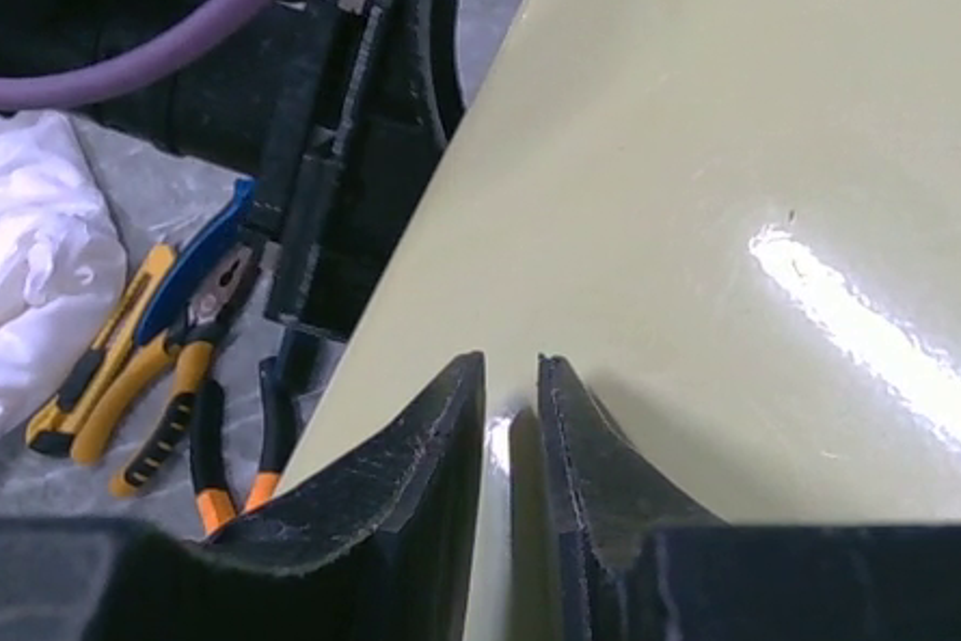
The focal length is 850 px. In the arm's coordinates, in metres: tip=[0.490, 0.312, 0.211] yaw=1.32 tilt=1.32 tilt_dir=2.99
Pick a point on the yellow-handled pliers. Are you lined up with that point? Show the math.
Yellow-handled pliers: at (188, 346)
Going straight down, the gripper lands at: (527, 391)
Gap right in the picture: about -0.258 m
Gap up in the picture: about 0.099 m
Picture right, in the arm's axes = (cos(yaw), sin(yaw)) = (cos(1.32), sin(1.32)) = (0.248, 0.969)
Picture up, in the arm's axes = (-sin(yaw), cos(yaw)) = (-0.969, 0.248)
Move = gap right * picture right + gap up * picture up = -0.258 * (0.248, 0.969) + 0.099 * (-0.969, 0.248) = (-0.160, -0.225) m
Goal = tip + move = (0.490, 0.312) + (-0.160, -0.225) = (0.330, 0.087) m
Length of the move = sqrt((-0.160)^2 + (-0.225)^2) = 0.276 m
Lined up (within 0.02 m)? 0.276 >= 0.02, so no
